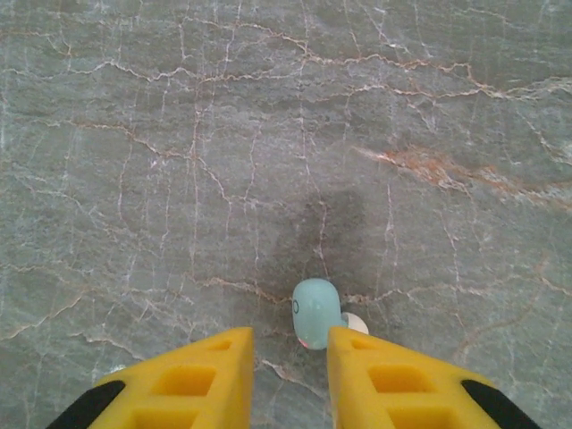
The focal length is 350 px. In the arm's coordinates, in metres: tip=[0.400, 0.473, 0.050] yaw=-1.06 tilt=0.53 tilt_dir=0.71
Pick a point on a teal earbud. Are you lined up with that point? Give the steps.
Teal earbud: pixel (316, 312)
Spot straight below the gripper: (296, 328)
Error right in the picture ≈ 0.007 m
Error up in the picture ≈ 0.006 m
Picture right, in the arm's axes = (cos(yaw), sin(yaw)) = (cos(-1.06), sin(-1.06)) = (0.489, -0.872)
Picture up, in the arm's axes = (-sin(yaw), cos(yaw)) = (0.872, 0.489)
Move = error right * picture right + error up * picture up = 0.007 * (0.489, -0.872) + 0.006 * (0.872, 0.489) = (0.009, -0.003) m
New position = tip + move = (0.400, 0.473) + (0.009, -0.003) = (0.409, 0.470) m
Distance to move = sqrt(0.009^2 + (-0.003)^2) = 0.009 m
Lined up (within 0.02 m)? 0.009 < 0.02, so yes
